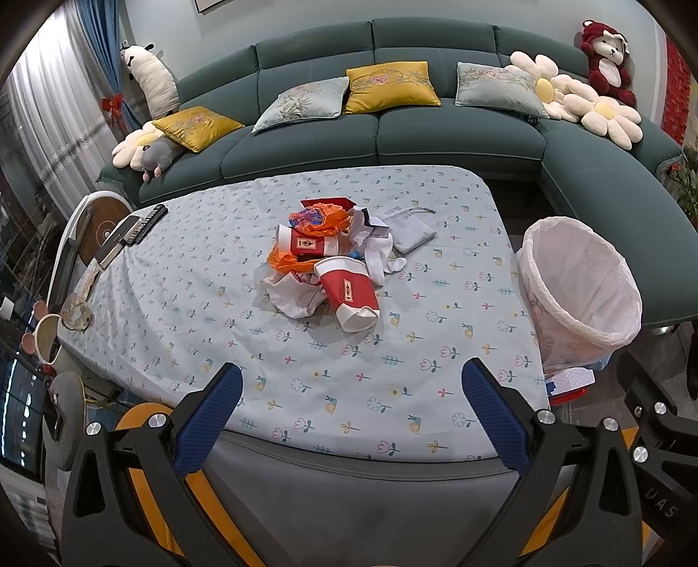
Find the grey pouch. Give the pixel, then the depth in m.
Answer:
(408, 227), 0.440 m

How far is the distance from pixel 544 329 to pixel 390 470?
277 millimetres

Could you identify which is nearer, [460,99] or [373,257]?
[373,257]

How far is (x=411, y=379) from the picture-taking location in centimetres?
29.2

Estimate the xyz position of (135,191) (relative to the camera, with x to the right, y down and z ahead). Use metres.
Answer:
(-1.311, -0.562, 1.175)

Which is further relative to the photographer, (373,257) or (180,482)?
(373,257)

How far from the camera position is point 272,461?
0.251 m

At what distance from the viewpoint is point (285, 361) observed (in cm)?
33.1

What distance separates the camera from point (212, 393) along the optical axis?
83 millimetres

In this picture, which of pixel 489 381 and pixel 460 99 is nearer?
pixel 489 381

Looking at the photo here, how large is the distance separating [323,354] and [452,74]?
4.891ft

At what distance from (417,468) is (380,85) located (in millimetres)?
1308

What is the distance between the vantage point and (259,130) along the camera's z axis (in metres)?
1.068

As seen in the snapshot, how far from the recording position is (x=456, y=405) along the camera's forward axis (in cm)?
26.1

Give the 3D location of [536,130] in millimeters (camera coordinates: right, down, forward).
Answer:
(782, -640, 785)

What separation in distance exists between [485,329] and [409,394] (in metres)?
0.130

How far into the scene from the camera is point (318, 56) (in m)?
1.141

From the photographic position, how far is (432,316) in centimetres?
33.7
